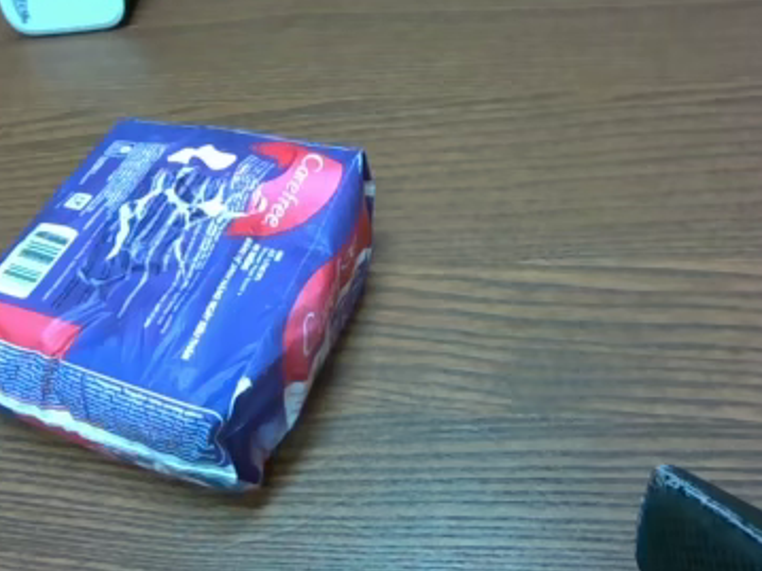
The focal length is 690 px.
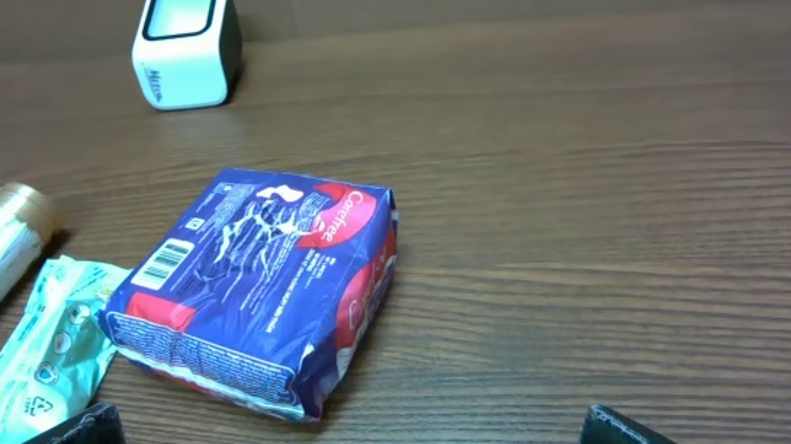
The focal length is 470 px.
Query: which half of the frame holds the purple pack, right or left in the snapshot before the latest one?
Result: left
